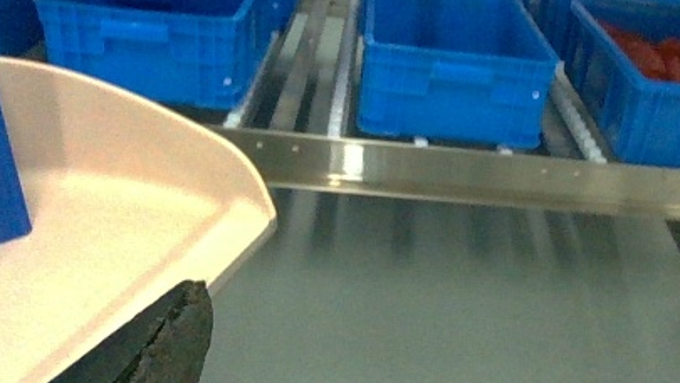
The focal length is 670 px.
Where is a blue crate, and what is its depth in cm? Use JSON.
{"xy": [459, 66], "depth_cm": 109.3}
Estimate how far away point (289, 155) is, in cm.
109.9
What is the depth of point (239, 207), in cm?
30.3
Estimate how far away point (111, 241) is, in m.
0.283
